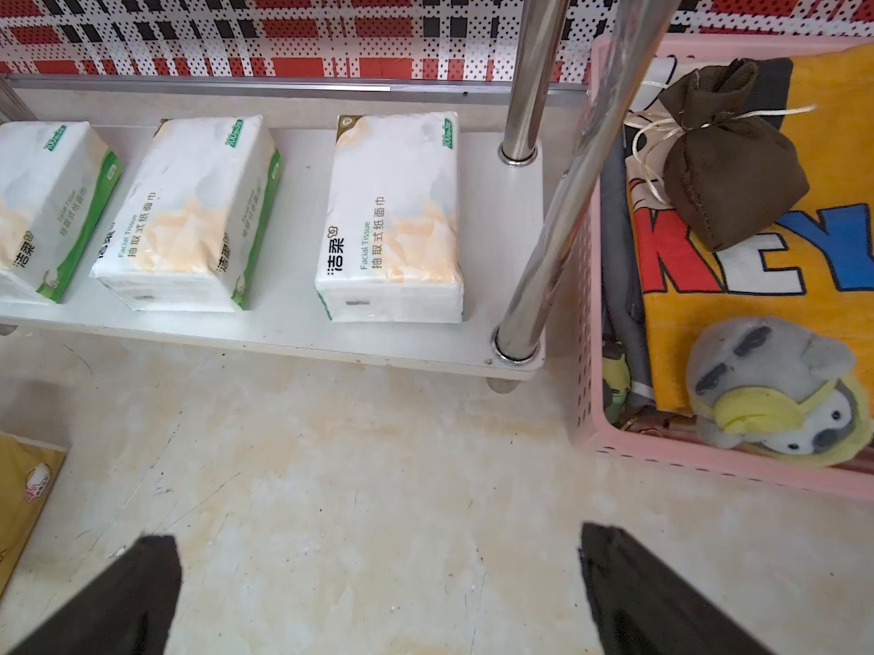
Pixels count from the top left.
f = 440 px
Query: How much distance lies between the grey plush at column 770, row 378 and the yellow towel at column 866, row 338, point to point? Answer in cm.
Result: about 10.2 centimeters
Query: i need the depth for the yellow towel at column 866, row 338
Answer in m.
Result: about 0.257 meters
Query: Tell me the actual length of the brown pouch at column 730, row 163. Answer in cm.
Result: about 10.7 centimeters
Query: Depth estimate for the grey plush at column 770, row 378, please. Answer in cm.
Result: about 21.7 centimeters
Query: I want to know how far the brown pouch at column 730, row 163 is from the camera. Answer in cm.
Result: about 28.3 centimeters
